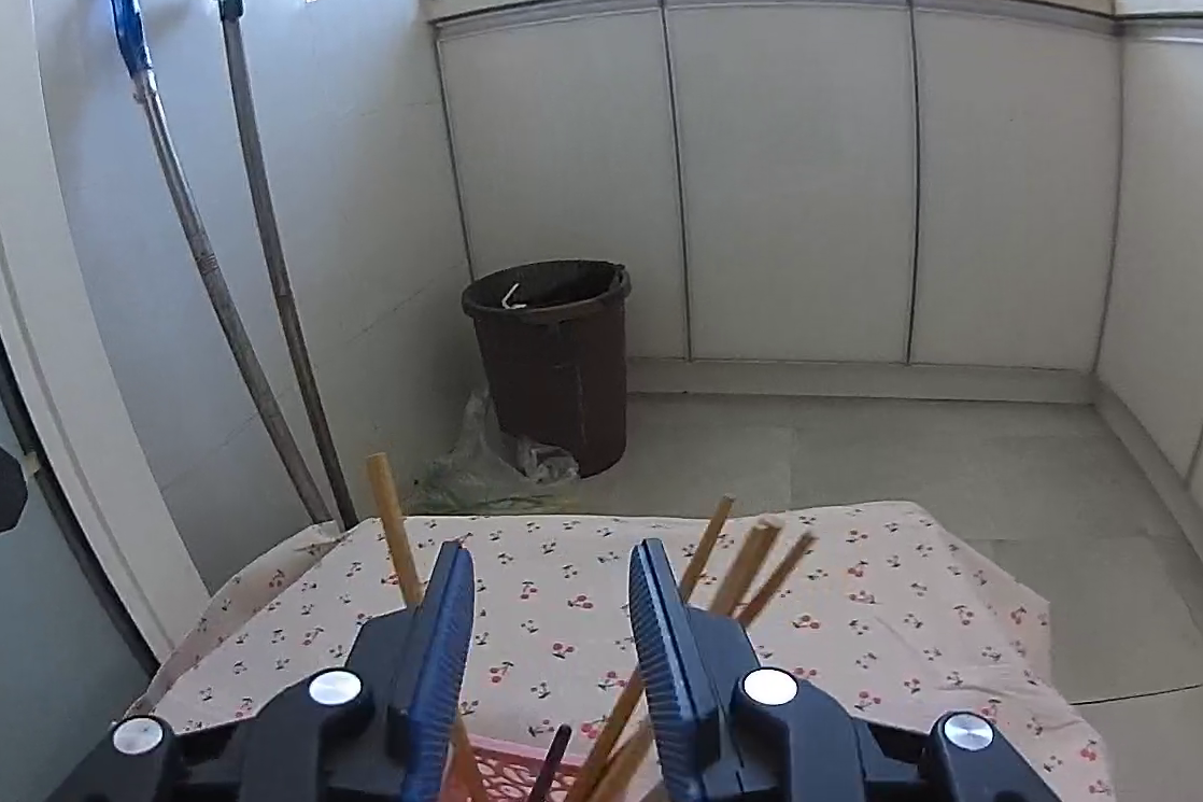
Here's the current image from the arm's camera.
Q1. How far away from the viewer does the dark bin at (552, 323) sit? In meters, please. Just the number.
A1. 0.917

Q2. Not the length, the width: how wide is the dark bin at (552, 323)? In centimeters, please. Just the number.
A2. 21.5

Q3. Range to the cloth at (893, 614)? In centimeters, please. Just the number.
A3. 37.8

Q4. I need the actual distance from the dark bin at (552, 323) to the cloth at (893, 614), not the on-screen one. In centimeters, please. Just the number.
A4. 63.3

